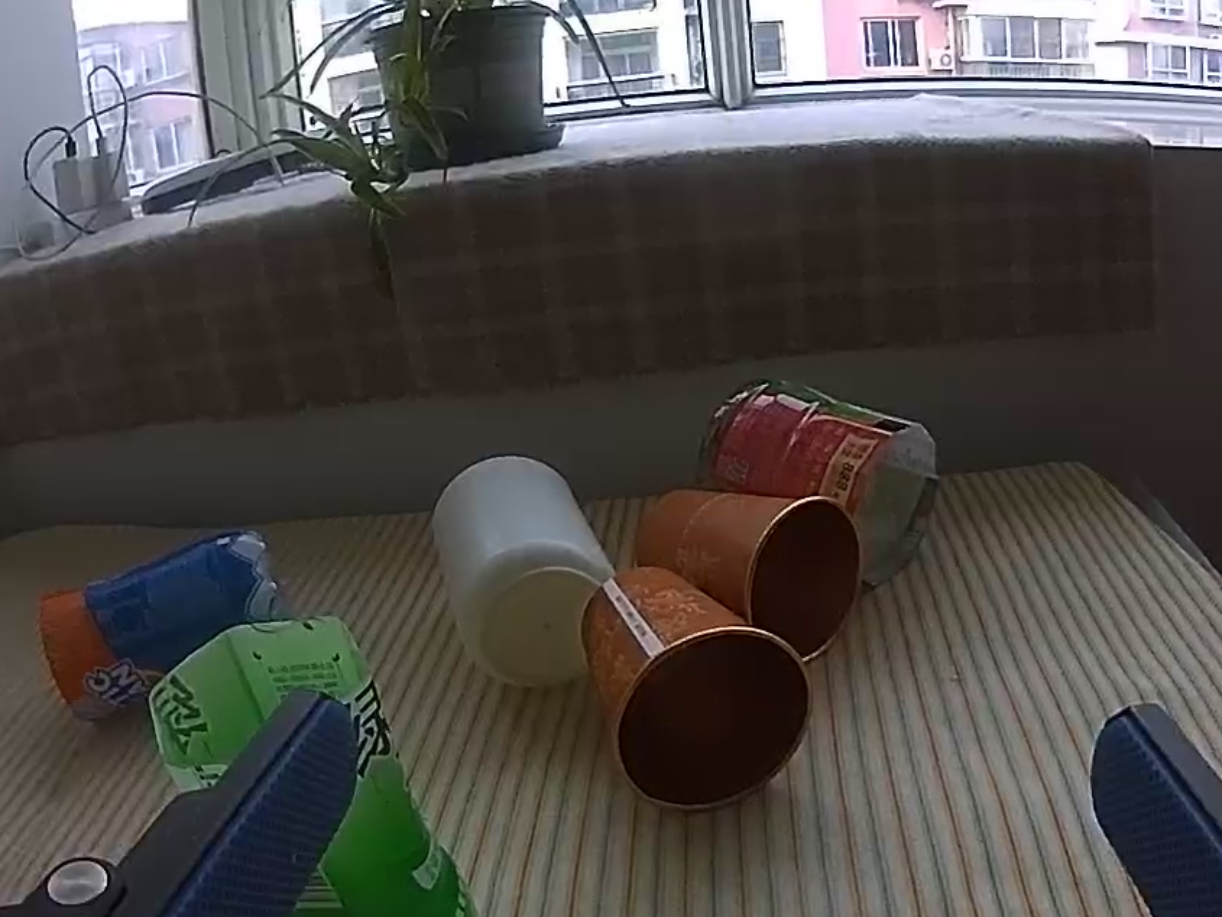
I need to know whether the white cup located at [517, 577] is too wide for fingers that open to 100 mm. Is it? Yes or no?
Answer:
no
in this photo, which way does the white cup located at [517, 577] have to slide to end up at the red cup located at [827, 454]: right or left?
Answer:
right
